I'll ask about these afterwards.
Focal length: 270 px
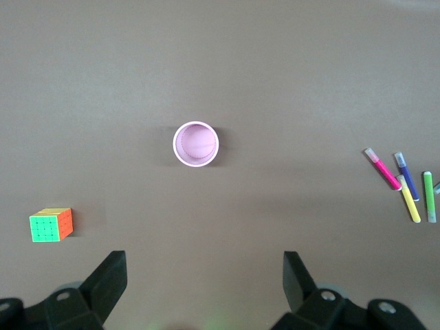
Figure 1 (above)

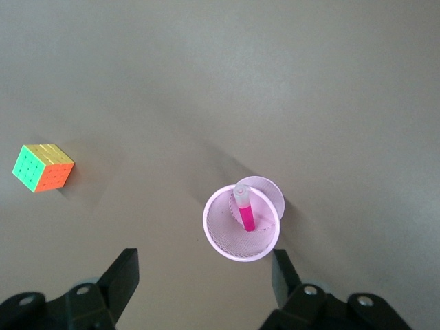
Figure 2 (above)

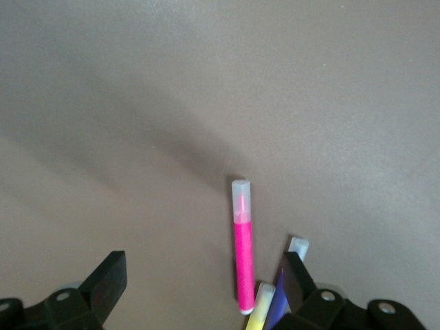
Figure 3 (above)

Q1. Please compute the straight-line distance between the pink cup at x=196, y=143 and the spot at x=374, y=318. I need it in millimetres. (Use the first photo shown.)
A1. 547

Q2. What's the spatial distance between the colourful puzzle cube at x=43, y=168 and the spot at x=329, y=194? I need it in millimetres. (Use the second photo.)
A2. 450

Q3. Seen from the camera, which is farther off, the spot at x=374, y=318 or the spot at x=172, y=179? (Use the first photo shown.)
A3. spot at x=172, y=179

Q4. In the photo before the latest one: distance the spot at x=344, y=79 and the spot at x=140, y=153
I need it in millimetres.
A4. 324

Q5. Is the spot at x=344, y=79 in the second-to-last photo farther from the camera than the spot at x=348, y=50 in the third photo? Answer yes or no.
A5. yes

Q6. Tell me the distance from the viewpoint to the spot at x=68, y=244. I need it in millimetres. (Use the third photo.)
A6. 261

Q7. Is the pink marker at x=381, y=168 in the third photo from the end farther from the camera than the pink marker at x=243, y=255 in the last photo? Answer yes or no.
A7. yes

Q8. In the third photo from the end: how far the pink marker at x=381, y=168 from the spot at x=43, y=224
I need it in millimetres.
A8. 785

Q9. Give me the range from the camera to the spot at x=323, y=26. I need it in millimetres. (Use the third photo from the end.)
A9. 590

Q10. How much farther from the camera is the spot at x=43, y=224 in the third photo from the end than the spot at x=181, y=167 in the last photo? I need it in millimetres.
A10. 341

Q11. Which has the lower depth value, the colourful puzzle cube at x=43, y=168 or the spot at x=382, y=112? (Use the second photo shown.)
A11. spot at x=382, y=112

